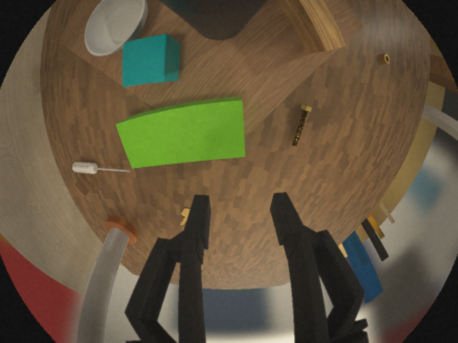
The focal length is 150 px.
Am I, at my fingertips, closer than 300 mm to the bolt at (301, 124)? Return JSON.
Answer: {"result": true}
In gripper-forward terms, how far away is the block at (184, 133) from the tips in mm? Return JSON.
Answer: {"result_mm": 59}
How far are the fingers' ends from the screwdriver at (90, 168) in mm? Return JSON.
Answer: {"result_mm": 245}
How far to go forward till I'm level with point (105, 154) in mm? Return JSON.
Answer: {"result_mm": 91}
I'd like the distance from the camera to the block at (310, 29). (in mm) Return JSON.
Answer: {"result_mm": 82}
